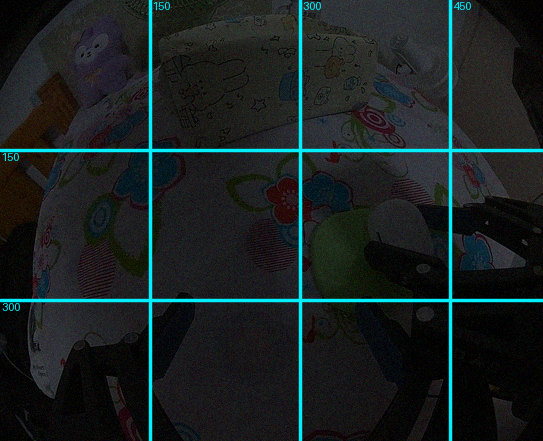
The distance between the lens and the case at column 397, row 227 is 0.12 metres.
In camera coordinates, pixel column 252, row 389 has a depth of 0.11 metres.
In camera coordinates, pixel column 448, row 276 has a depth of 0.06 metres.
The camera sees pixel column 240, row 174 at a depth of 0.17 metres.
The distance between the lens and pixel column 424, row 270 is 0.08 metres.
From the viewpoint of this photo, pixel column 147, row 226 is 0.15 metres away.
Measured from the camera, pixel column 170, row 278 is 0.13 metres away.
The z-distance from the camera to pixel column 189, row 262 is 0.14 metres.
